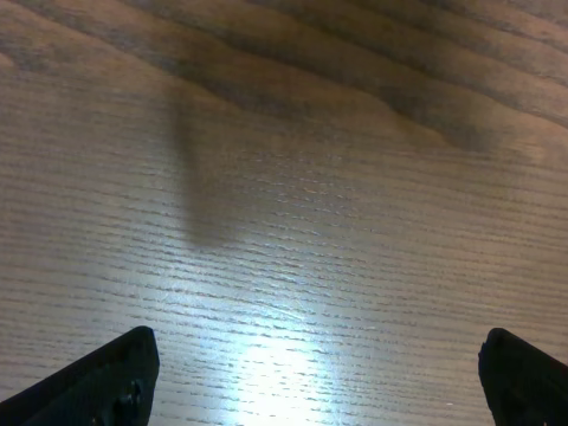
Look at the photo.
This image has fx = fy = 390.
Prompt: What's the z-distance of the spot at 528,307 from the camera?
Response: That's 6.6 in.

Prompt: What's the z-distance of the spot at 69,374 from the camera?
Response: That's 2.9 in.

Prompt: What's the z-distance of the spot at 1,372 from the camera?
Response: That's 6.5 in.

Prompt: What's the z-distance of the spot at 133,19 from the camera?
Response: That's 5.5 in.

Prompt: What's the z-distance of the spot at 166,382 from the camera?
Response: That's 6.7 in.

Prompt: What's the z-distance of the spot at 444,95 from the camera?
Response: That's 5.8 in.

